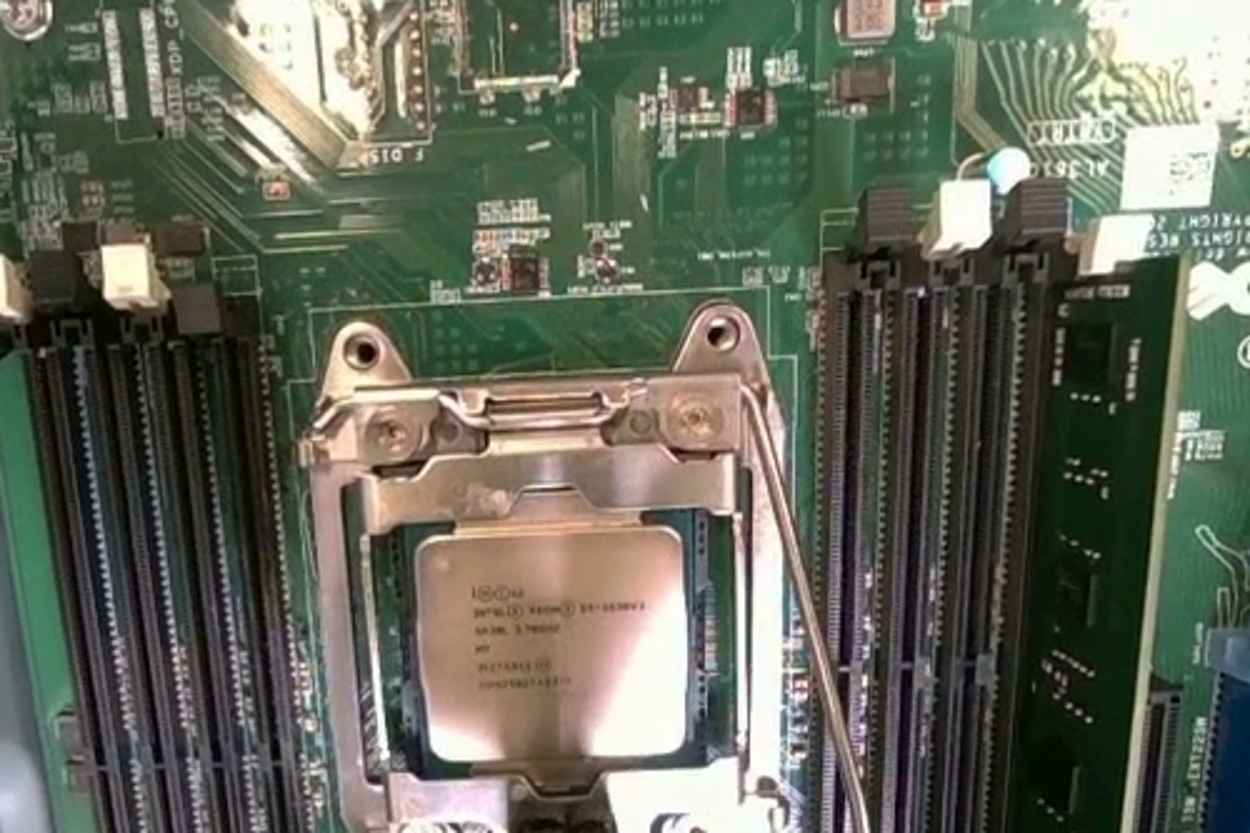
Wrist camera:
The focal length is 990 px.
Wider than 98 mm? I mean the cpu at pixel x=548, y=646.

no

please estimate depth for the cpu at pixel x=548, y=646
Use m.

The cpu at pixel x=548, y=646 lies at roughly 0.158 m from the camera.

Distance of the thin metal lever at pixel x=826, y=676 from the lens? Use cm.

From where the picture was taken, the thin metal lever at pixel x=826, y=676 is about 16.3 cm away.

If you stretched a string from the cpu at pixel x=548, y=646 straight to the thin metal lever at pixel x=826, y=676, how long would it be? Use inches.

Going straight from the cpu at pixel x=548, y=646 to the thin metal lever at pixel x=826, y=676 covers 1.8 in.

